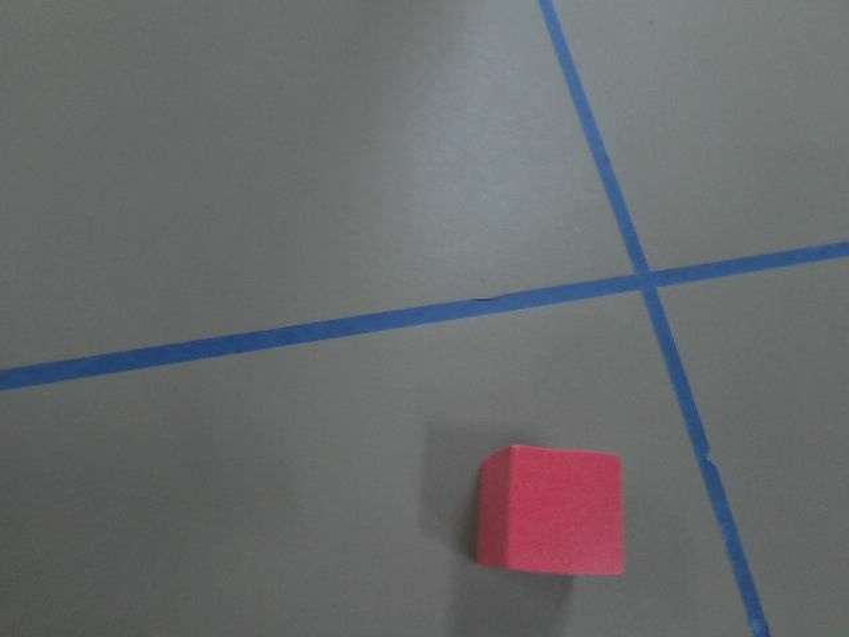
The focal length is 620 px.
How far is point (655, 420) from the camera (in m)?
0.34
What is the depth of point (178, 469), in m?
0.29
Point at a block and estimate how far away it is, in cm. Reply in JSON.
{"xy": [552, 518], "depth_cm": 26.3}
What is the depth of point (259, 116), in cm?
35.4
